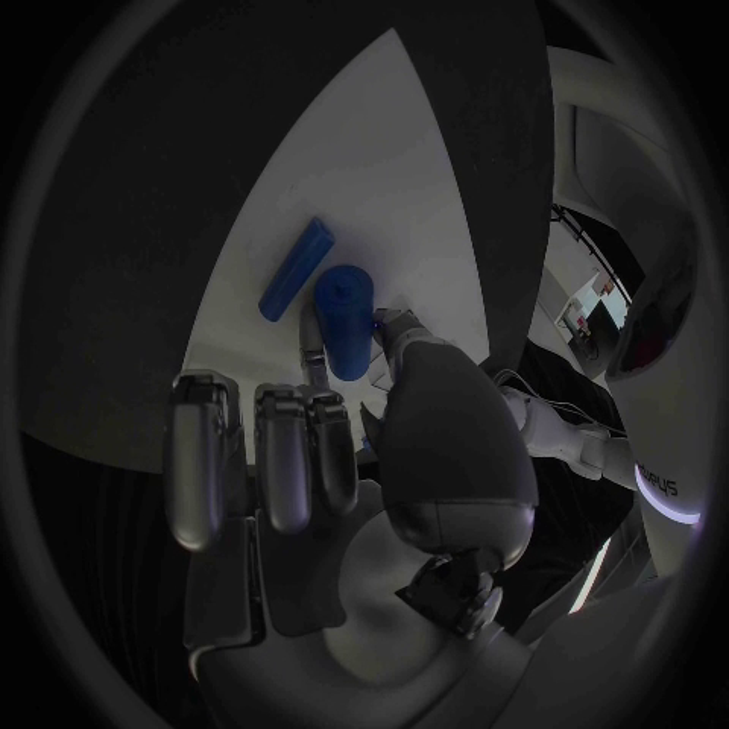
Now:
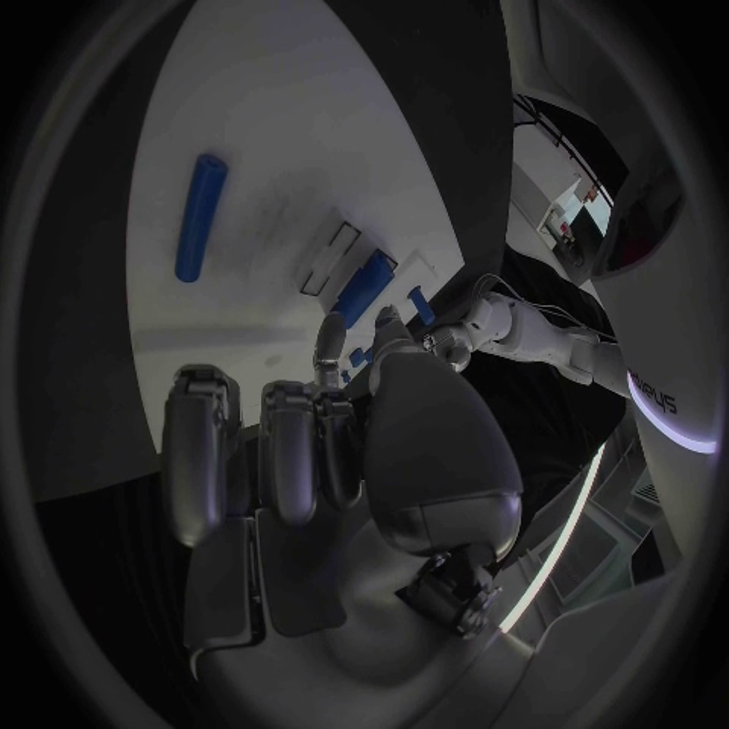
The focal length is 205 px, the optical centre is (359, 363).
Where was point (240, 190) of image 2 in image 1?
[334, 258]
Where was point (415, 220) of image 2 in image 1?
[458, 315]
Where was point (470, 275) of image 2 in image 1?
[492, 366]
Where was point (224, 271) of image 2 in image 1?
[297, 320]
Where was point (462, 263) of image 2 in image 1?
[488, 354]
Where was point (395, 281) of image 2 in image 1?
hidden
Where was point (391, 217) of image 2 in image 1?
[440, 310]
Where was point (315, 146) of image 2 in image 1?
[400, 241]
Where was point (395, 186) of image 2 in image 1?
[450, 285]
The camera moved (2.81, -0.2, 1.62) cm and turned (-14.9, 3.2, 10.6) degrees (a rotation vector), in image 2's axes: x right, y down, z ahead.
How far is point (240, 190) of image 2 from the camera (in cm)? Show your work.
Match in image 1: (334, 258)
Lens distortion: too large to triangulate
Estimated depth ≈ 7.9 cm
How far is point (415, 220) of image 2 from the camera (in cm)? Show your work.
Match in image 1: (458, 315)
Lens distortion: too large to triangulate
Estimated depth ≈ 17.0 cm
